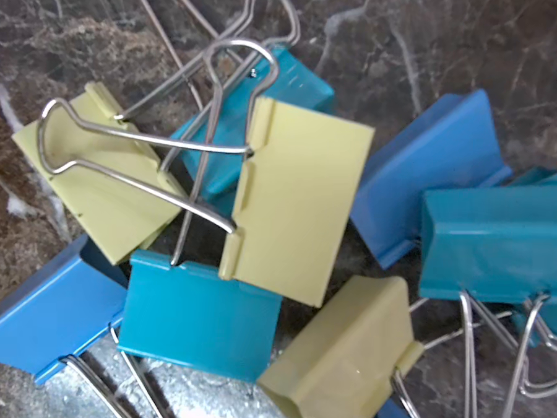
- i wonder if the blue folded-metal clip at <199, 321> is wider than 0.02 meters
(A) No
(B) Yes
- (B) Yes
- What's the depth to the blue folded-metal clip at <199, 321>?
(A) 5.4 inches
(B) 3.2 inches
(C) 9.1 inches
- (A) 5.4 inches
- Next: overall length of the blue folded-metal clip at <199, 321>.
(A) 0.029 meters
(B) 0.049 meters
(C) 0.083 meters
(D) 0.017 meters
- (B) 0.049 meters
